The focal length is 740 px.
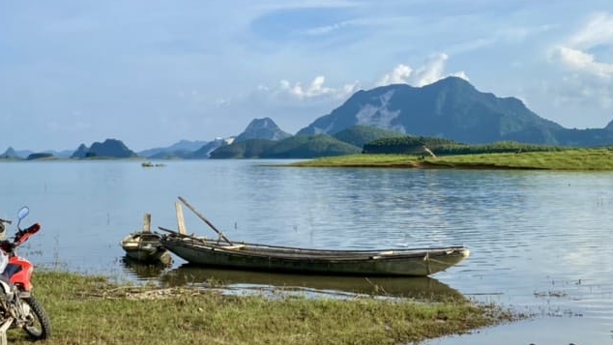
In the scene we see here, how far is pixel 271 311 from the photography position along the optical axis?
1660 cm

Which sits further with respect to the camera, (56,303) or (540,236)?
(540,236)

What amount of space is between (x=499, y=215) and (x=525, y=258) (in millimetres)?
17962

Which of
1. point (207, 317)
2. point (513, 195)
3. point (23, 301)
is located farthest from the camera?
point (513, 195)

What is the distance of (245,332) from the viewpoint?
46.7 ft

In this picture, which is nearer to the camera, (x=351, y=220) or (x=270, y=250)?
(x=270, y=250)

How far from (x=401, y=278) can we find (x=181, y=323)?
12.9 m

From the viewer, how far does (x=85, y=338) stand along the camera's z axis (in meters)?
12.8

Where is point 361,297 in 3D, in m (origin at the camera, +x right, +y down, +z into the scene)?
(1.49, 3.59, 22.17)

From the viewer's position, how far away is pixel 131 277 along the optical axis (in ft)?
84.3

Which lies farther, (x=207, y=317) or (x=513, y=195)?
(x=513, y=195)

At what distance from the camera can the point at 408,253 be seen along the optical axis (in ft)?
86.8

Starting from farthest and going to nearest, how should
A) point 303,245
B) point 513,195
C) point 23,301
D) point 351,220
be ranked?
point 513,195 > point 351,220 > point 303,245 > point 23,301

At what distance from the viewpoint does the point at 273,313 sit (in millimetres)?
16383

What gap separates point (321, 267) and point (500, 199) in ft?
123

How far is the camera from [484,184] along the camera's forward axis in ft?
269

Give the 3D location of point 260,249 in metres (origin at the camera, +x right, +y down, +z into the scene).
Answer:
(-1.81, 2.95, 28.45)

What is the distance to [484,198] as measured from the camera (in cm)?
6285

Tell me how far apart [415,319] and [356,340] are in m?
3.01

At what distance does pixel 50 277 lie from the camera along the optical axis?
20850 millimetres

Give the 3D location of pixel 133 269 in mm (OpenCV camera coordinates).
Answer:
(-6831, 3851, 28798)

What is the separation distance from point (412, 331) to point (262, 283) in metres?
10.3

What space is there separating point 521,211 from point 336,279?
1138 inches
